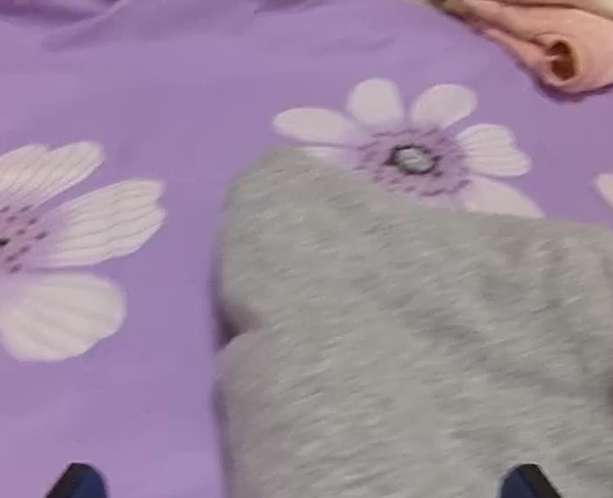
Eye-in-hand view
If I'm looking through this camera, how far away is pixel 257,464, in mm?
I'd say 165 mm.
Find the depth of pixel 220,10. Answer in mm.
Approximately 507 mm.
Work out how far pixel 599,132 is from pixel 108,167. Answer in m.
Roughly 0.486 m.
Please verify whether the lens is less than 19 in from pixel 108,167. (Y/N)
Y
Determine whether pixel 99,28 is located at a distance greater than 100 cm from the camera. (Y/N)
N
